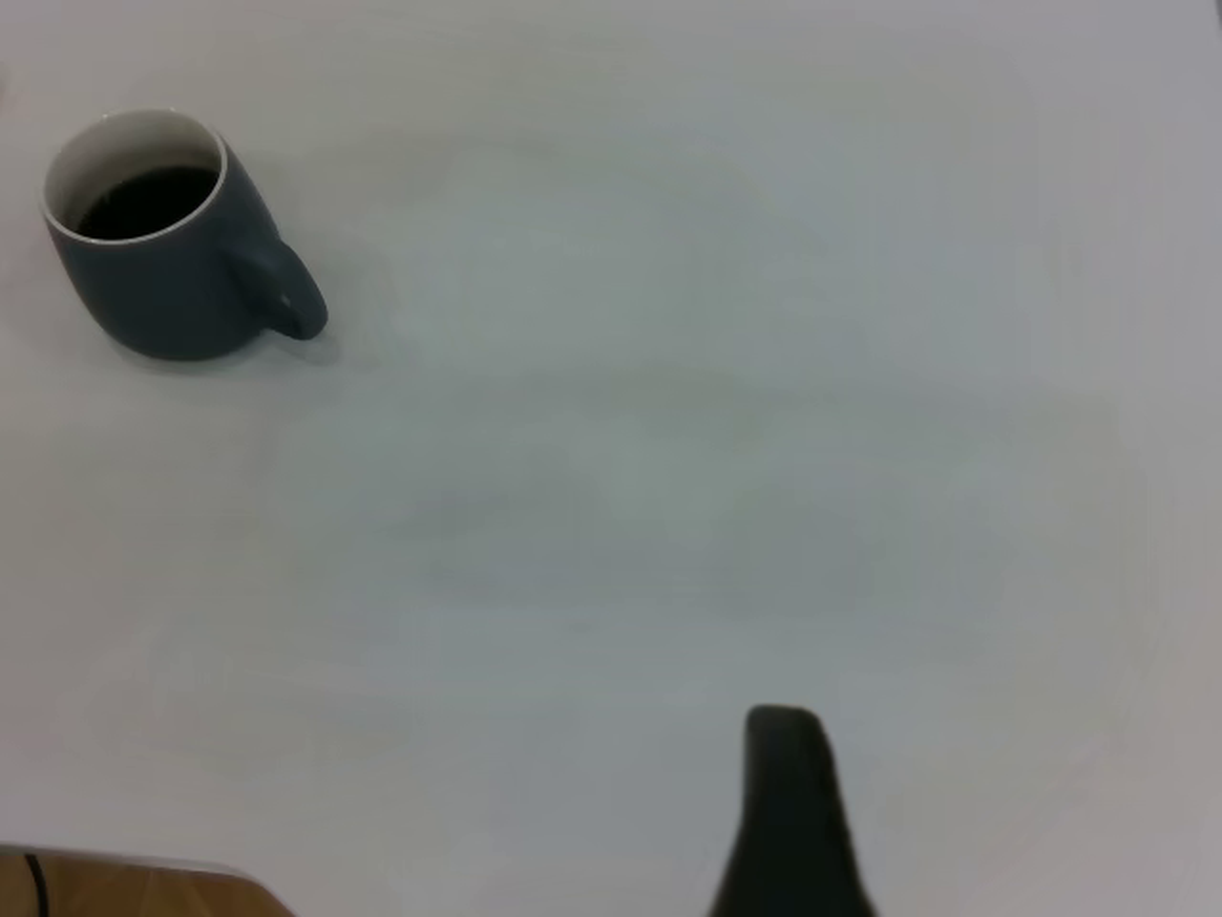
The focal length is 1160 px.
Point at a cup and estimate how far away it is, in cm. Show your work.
Location: (163, 258)
Endpoints: (84, 304), (261, 195)
Span in pixels = √((261 - 84)² + (304 - 195)²) = 208 px
Actual span ≈ 9.5 cm
Distance = focal length × actual span / span in pixels = 1160 × 9.5 / 208 = 53.0 cm
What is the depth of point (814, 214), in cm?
62.6
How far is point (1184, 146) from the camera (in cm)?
65.3
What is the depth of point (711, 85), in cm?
67.1
